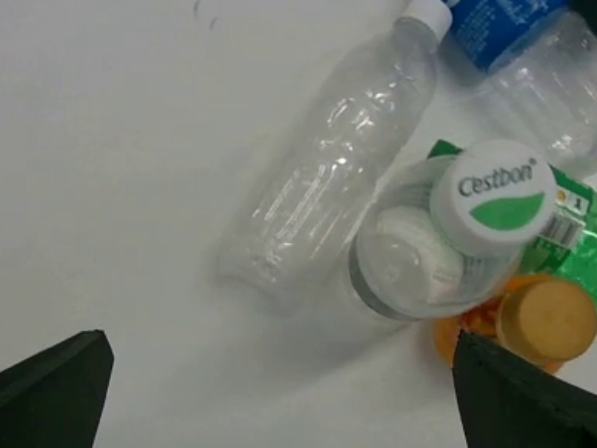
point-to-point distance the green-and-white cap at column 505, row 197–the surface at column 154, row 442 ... 0.29 m
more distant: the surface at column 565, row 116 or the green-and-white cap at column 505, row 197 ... the surface at column 565, row 116
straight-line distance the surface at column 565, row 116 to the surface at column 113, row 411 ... 0.36 m
